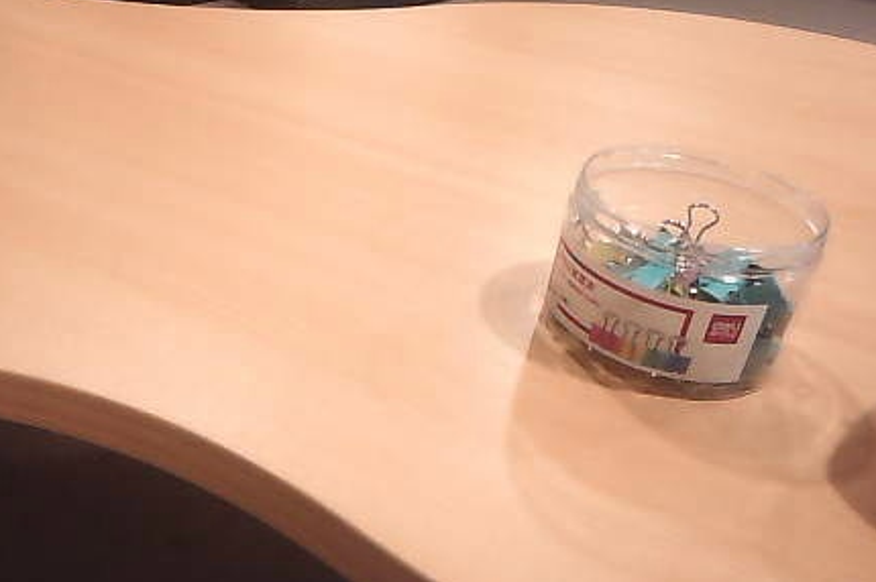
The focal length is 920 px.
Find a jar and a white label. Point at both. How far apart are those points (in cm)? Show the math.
Jar: at (687, 255), depth ~ 35.5 cm
White label: at (661, 334), depth ~ 35.8 cm
Offset in the image plane ~ 3.2 cm
Depth offset = 35.8 - 35.5 = 0.3 cm
Straight-line distance = sqrt(offset in the image plane**2 + depth offset**2) = sqrt(3.2**2 + 0.3**2) = 3.2 cm
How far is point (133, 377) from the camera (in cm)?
35.6
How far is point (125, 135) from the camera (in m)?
0.544
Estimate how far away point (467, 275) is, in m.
0.432
